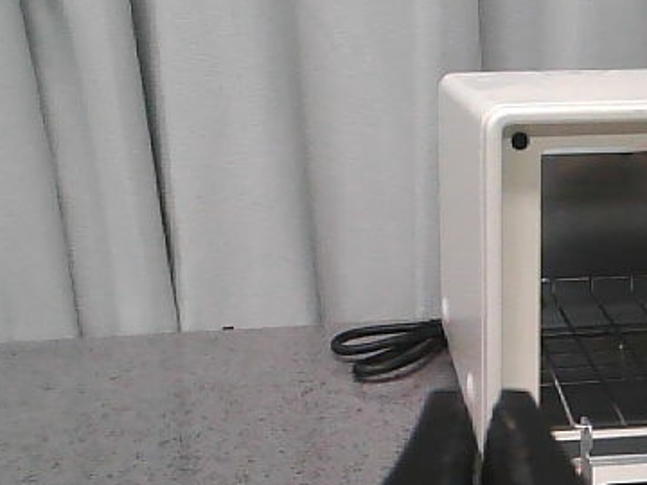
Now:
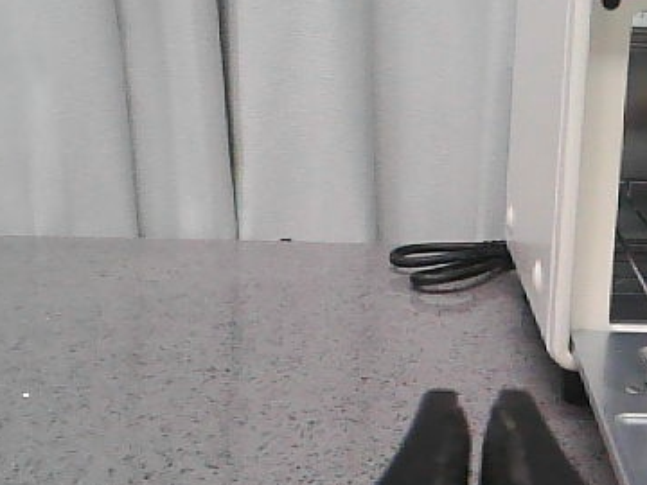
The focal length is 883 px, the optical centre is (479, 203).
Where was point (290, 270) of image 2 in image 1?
[233, 365]
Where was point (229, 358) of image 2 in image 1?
[175, 481]
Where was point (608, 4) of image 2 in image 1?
[517, 145]
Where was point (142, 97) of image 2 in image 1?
[74, 198]
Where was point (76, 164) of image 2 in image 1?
[11, 269]
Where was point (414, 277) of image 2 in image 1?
[355, 367]
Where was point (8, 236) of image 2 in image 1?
out of view
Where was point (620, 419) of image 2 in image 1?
out of view
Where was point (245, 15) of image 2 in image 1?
[173, 113]
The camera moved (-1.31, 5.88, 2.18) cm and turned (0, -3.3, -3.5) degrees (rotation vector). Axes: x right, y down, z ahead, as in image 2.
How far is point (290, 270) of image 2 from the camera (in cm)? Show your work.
Match in image 1: (233, 365)
Lens distortion: small
With the camera's turn undone = (233, 365) rotated by (0, 3.3, 3.5) degrees = (278, 349)
Shift in y = 349 - 270 = 79 px
Pixels from centre = 349 - 203 = 146 px
Depth = (focal length * move down - pixels from centre * move ahead) / shift = (883 * 5.88 - 146 * 2.18) / 79 = (5192.04 - 318.28) / 79 = 4873.76 / 79 = 61.7 cm
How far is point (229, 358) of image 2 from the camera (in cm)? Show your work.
Match in image 1: (175, 481)
Lens distortion: small
With the camera's turn undone = (175, 481) rotated by (0, 3.3, 3.5) degrees = (215, 459)
Shift in y = 459 - 358 = 101 px
Pixels from centre = 459 - 203 = 256 px
Depth = (focal length * move down - pixels from centre * move ahead) / shift = (883 * 5.88 - 256 * 2.18) / 101 = (5192.04 - 558.08) / 101 = 4633.96 / 101 = 45.9 cm
